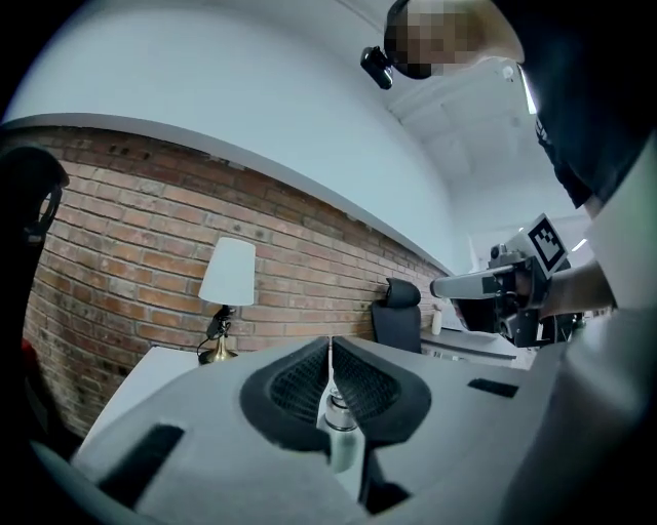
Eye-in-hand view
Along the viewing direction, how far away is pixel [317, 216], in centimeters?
71.1 cm

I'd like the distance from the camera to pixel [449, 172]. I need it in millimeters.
2089 mm

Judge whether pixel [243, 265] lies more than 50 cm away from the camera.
No

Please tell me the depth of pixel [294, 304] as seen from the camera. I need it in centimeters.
61.6 cm

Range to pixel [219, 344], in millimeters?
360 mm

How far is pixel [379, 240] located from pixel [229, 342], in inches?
38.1 in

